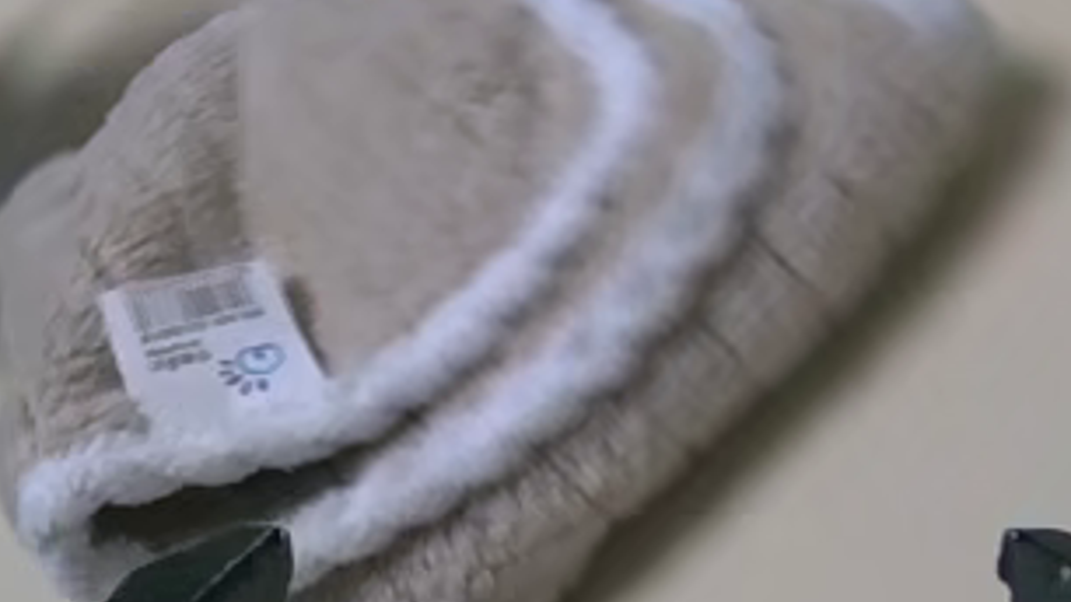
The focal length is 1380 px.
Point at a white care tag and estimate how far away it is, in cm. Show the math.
Location: (211, 351)
Endpoints: (119, 373), (293, 321)
Span in pixels = √((293 − 119)² + (373 − 321)²) = 182 px
Real span ≈ 2.7 cm
Depth = focal length × real span / span in pixels = 1380 × 2.7 / 182 = 20.5 cm
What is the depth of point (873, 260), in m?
0.184
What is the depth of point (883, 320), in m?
0.187
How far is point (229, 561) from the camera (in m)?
0.115
